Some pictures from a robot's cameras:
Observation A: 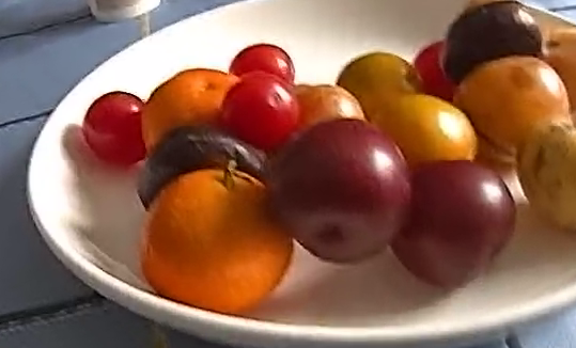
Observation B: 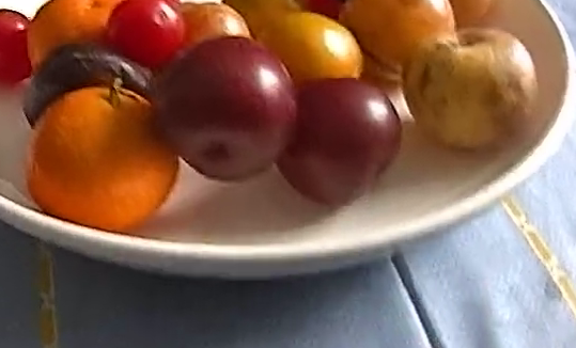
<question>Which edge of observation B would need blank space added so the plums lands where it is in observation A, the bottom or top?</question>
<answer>top</answer>
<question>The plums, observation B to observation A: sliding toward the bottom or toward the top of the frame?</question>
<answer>toward the bottom</answer>
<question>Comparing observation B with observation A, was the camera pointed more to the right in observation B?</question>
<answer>yes</answer>
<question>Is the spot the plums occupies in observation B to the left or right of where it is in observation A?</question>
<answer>left</answer>
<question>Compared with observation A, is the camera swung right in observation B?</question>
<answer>yes</answer>
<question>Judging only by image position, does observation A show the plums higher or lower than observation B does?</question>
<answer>lower</answer>
